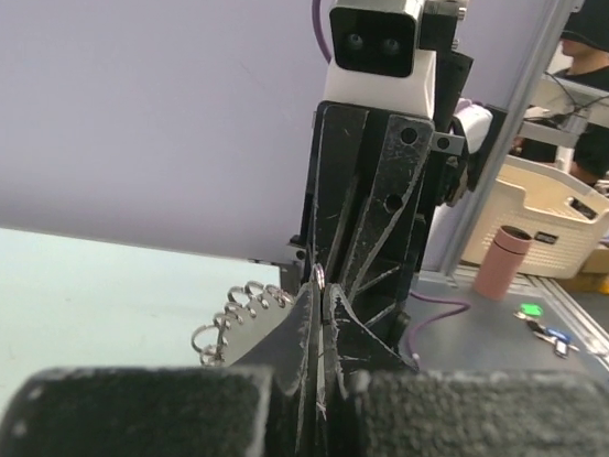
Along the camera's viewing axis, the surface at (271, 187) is 30.3 inches out.
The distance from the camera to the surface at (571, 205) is 43.3 inches.
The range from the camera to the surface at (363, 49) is 8.4 inches.
